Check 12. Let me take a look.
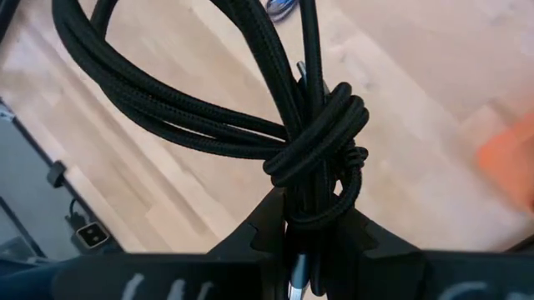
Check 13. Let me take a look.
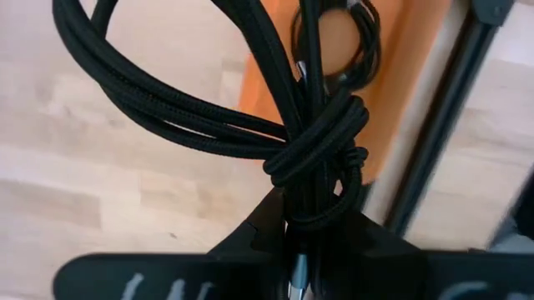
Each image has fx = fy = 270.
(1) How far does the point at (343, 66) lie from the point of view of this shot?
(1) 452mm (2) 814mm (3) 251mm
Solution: 3
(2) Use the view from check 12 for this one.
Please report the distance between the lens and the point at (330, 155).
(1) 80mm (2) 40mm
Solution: 1
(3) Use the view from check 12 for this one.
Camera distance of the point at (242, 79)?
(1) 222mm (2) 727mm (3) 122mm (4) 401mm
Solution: 4
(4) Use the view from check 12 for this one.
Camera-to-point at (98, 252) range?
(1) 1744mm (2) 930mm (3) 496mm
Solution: 3
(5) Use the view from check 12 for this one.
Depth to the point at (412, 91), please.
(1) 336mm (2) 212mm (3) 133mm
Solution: 1
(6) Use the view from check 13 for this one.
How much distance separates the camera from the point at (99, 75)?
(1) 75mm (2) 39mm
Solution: 1
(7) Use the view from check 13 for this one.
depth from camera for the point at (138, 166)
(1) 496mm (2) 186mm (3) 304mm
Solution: 3
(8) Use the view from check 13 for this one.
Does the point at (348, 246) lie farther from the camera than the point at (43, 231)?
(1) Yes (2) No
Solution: 2
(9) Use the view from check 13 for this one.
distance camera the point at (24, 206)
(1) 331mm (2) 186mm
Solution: 1
